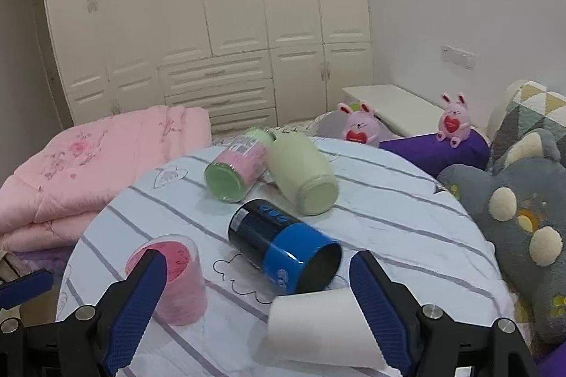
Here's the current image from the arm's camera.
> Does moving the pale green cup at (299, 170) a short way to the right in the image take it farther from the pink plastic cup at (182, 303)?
yes
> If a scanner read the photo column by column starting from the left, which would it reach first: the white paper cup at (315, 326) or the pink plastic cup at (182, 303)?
the pink plastic cup
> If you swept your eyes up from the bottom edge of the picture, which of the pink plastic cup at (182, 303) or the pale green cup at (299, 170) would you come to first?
the pink plastic cup
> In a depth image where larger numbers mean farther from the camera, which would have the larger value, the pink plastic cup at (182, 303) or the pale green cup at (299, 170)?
the pale green cup
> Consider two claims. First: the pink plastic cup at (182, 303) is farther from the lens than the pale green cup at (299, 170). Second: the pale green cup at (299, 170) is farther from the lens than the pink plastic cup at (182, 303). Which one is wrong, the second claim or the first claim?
the first claim
